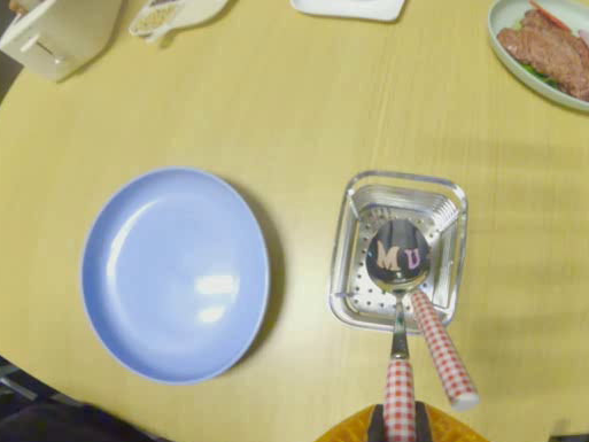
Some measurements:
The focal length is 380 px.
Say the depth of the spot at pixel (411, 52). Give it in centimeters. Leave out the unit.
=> 36.1
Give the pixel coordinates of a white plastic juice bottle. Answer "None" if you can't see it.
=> None
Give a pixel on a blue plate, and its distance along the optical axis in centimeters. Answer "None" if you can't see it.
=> (175, 271), 35.3 centimetres
